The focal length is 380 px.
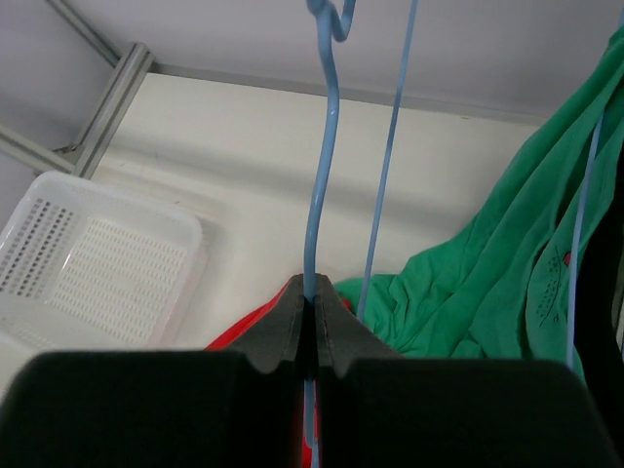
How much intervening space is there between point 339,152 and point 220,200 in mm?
220

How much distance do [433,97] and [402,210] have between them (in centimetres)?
20.6

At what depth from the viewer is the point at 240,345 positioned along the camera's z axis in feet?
0.261

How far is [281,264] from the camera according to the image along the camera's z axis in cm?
59.9

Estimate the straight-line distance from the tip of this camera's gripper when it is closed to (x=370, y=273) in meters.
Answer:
0.421

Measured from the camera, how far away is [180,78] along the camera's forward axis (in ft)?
2.543

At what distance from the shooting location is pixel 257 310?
1.901ft

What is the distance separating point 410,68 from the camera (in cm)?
58.7

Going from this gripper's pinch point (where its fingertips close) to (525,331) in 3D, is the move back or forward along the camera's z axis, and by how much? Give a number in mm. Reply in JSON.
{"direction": "forward", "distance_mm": 168}

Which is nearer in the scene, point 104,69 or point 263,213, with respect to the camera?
point 263,213

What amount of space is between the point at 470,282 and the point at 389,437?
0.490 m

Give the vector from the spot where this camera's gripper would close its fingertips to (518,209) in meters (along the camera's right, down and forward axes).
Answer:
(0.196, -0.046, 0.209)

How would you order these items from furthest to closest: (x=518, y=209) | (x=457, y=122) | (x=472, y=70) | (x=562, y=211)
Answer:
1. (x=457, y=122)
2. (x=472, y=70)
3. (x=518, y=209)
4. (x=562, y=211)

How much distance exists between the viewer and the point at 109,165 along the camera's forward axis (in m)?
0.745

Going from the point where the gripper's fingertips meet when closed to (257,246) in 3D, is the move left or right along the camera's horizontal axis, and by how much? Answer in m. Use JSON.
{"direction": "left", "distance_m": 0.088}

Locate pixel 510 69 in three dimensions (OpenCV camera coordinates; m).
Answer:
(0.277, -0.237, 0.528)

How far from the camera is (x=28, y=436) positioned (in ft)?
0.097

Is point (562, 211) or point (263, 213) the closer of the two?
point (562, 211)

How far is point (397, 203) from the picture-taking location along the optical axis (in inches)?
23.09

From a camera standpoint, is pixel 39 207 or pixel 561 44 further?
pixel 39 207

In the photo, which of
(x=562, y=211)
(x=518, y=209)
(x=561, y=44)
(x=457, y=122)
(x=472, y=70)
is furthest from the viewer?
(x=457, y=122)

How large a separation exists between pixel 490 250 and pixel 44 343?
652mm

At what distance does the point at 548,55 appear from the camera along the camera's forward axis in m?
0.488

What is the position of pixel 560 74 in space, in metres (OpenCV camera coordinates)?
(0.334, -0.222, 0.509)

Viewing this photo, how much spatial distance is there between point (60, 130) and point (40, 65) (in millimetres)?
118

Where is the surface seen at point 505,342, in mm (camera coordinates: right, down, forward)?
(181, 97, 355)

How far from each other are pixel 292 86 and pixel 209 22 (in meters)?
0.174
